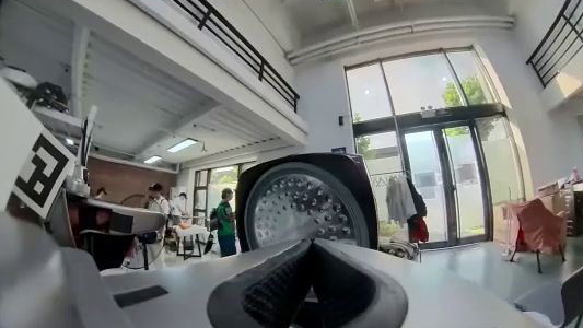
Measured across, the lid comes to 4.8 inches.
